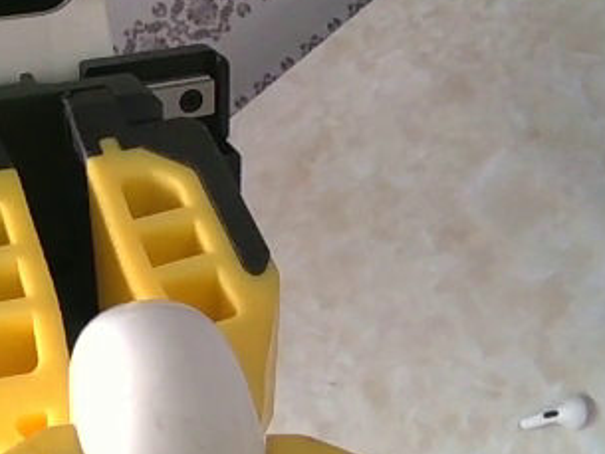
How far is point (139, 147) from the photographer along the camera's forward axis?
145mm

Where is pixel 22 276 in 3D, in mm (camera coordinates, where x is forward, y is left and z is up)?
(122, 45, -8)

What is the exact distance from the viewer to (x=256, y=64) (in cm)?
77.5

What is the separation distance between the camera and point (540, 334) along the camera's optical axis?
0.445 meters

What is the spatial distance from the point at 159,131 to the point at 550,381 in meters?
0.332

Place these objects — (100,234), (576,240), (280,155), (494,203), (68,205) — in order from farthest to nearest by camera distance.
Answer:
(280,155)
(494,203)
(576,240)
(68,205)
(100,234)

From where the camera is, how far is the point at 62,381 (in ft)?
0.365

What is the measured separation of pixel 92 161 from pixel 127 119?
0.048 ft

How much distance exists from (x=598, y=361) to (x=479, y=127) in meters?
0.190

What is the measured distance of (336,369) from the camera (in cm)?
50.0

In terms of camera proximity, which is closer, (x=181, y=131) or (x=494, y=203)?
(x=181, y=131)

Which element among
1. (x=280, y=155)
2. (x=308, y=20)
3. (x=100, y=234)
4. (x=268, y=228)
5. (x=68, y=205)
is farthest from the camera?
(x=308, y=20)

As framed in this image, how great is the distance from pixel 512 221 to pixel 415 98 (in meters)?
0.148

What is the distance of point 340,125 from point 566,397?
28.7 centimetres

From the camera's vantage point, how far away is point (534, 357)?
44.0 centimetres

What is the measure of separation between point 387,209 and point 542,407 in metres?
0.179

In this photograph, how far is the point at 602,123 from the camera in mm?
501

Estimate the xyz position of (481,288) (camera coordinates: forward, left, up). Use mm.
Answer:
(480, -102, -35)

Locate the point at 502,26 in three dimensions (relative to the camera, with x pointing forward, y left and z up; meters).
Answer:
(0.596, -0.146, 0.149)

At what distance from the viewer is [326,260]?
55.6 cm

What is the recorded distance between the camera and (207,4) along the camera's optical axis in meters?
0.719

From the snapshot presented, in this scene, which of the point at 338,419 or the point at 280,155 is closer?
the point at 338,419

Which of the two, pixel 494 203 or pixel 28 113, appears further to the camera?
pixel 494 203
